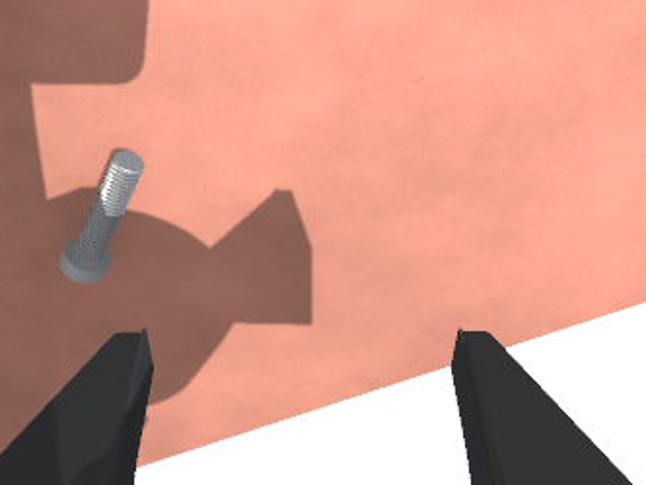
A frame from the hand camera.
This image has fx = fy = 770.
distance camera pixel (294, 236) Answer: 25.7 cm
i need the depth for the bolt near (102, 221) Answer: 24.0 cm
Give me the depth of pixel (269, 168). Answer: 23.9 cm
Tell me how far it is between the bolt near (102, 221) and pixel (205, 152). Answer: 3.9 cm
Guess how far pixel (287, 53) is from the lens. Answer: 21.4 cm
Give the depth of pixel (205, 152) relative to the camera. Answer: 23.7 cm
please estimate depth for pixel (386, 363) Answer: 29.6 cm
